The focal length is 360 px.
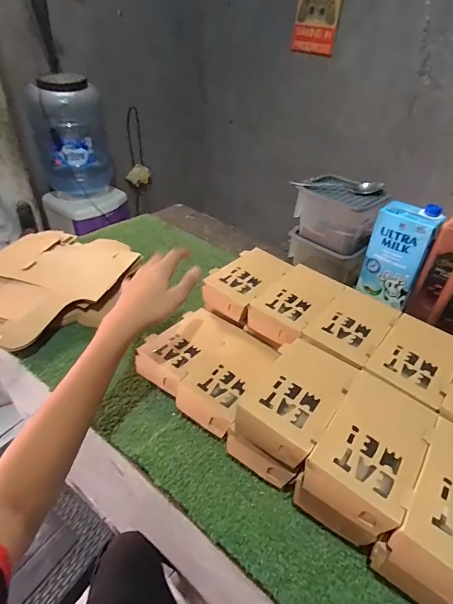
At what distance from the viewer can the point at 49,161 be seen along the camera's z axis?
155.1 cm

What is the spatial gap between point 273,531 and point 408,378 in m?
0.239

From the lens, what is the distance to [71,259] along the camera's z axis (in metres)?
0.718

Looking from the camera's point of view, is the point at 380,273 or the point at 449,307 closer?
the point at 449,307

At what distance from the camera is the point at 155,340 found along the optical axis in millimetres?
543

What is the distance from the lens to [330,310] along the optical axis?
0.532 metres

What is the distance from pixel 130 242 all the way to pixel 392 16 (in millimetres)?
1470

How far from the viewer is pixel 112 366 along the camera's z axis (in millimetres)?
409

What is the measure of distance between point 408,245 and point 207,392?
42.9 centimetres

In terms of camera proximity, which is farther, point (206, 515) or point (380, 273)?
point (380, 273)

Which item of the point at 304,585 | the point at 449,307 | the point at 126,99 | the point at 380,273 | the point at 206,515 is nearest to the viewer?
the point at 304,585

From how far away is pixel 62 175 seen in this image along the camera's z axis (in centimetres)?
151.0

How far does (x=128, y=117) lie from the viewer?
1840 millimetres

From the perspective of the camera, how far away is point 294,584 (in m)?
0.359

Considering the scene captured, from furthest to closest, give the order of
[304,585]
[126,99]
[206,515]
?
[126,99]
[206,515]
[304,585]

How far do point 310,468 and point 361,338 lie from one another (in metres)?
0.212

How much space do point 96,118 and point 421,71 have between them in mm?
1299

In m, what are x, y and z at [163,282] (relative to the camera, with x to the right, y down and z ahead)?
(-0.079, -0.024, 0.451)

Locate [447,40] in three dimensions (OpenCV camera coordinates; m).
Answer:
(0.830, -0.980, 1.341)

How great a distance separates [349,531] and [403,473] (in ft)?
0.283

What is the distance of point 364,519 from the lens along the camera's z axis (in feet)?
1.087

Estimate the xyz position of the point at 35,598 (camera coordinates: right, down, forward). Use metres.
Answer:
(-0.424, 0.657, 0.793)

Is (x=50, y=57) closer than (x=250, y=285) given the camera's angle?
No
